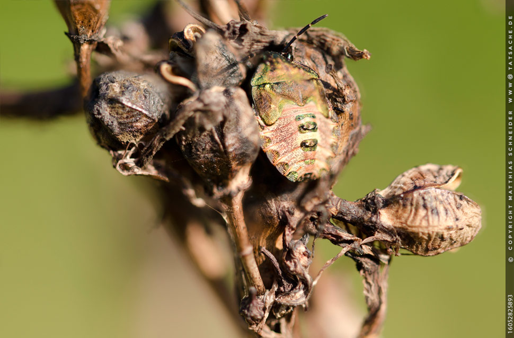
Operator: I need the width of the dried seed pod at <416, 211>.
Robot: 6 millimeters
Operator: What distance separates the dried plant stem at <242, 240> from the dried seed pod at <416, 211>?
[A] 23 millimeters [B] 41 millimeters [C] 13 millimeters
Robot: C
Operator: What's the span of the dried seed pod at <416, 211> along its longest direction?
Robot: 11 millimeters
